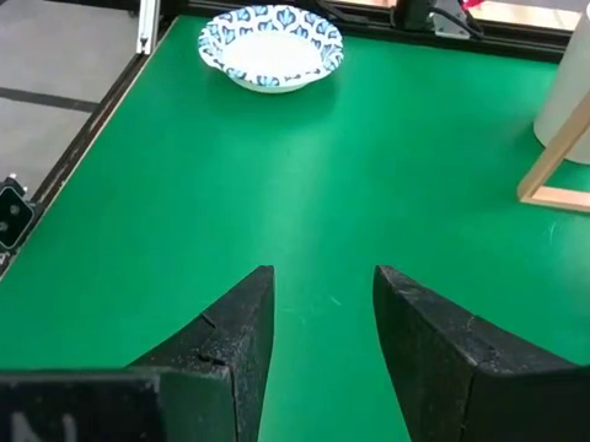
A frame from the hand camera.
Work out how far pixel (578, 96) is from the camera's viewpoint.
[A] 269 millimeters
[B] 405 millimeters
B
Is it the case that pixel (127, 141) lies farther from the camera than pixel (243, 269)?
[A] Yes
[B] No
A
Which object lies further away from the lens, pixel (509, 113) or pixel (9, 292)?
[A] pixel (9, 292)
[B] pixel (509, 113)
B
Is distance camera to pixel (89, 227) smaller than 570 millimeters?
[A] No
[B] Yes
B
distance camera pixel (144, 122)
[A] 240 millimeters
[B] 461 millimeters
B
dist pixel (9, 292) to pixel (89, 227)?
[A] 172 millimeters
[B] 38 millimeters
[C] 81 millimeters
[D] 18 millimeters
C
need distance pixel (144, 122) to pixel (578, 96)
[A] 469 millimeters
[B] 132 millimeters
[C] 70 millimeters
[D] 249 millimeters
A
